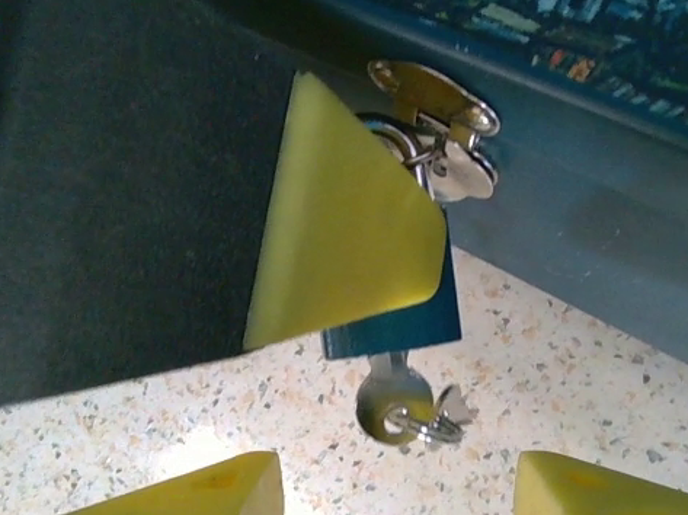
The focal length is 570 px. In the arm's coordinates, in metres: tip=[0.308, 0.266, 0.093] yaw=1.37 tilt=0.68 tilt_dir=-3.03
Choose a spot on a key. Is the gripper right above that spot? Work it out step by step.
Key: pixel (390, 405)
Where the gripper would land: (461, 429)
Offset right in the image ≈ -0.002 m
Offset up in the image ≈ 0.012 m
Image right, in the arm's axes = (cos(yaw), sin(yaw)) = (cos(1.37), sin(1.37)) = (0.199, 0.980)
Image up, in the arm's axes = (-sin(yaw), cos(yaw)) = (-0.980, 0.199)
Move = offset right × image right + offset up × image up = -0.002 × (0.199, 0.980) + 0.012 × (-0.980, 0.199) = (-0.012, 0.000) m
New position = tip + move = (0.308, 0.266) + (-0.012, 0.000) = (0.296, 0.266) m
Length of the move = √((-0.012)² + 0.000²) = 0.012 m
Lined up (within 0.02 m)? 0.012 < 0.02, so yes
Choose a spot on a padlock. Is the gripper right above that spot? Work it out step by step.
Padlock: pixel (390, 330)
Where the gripper would land: (461, 429)
Offset right in the image ≈ -0.001 m
Offset up in the image ≈ 0.024 m
Image right, in the arm's axes = (cos(yaw), sin(yaw)) = (cos(1.37), sin(1.37)) = (0.199, 0.980)
Image up, in the arm's axes = (-sin(yaw), cos(yaw)) = (-0.980, 0.199)
Move = offset right × image right + offset up × image up = -0.001 × (0.199, 0.980) + 0.024 × (-0.980, 0.199) = (-0.024, 0.004) m
New position = tip + move = (0.308, 0.266) + (-0.024, 0.004) = (0.284, 0.270) m
Length of the move = √((-0.024)² + 0.004²) = 0.024 m
Lined up (within 0.02 m)? 0.024 ≥ 0.02, so no
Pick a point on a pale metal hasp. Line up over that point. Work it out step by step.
Pale metal hasp: pixel (431, 90)
Where the gripper would land: (461, 429)
Offset right in the image ≈ 0.009 m (measured parallel to the ground, though from here the point appears left of the landing spot)
Offset up in the image ≈ 0.061 m
Image right, in the arm's axes = (cos(yaw), sin(yaw)) = (cos(1.37), sin(1.37)) = (0.199, 0.980)
Image up, in the arm's axes = (-sin(yaw), cos(yaw)) = (-0.980, 0.199)
Move = offset right × image right + offset up × image up = 0.009 × (0.199, 0.980) + 0.061 × (-0.980, 0.199) = (-0.058, 0.021) m
New position = tip + move = (0.308, 0.266) + (-0.058, 0.021) = (0.250, 0.287) m
Length of the move = √((-0.058)² + 0.021²) = 0.062 m
Already lined up (within 0.02 m)? 0.062 ≥ 0.02, so no
